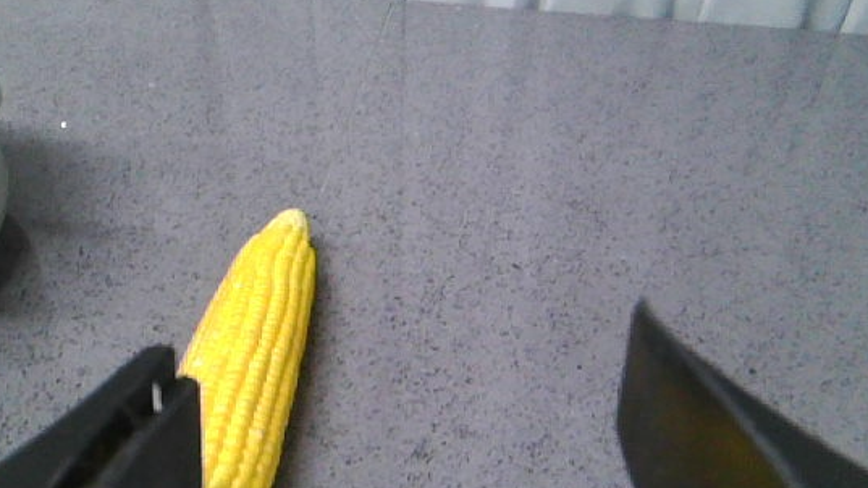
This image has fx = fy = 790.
Q: If the corn were dragged vertically to the bottom of the photo, would the bottom-right quarter contain it?
A: No
Q: Does hugging the left side of the frame give less or more clearance from the corn than hugging the right side?
A: Less
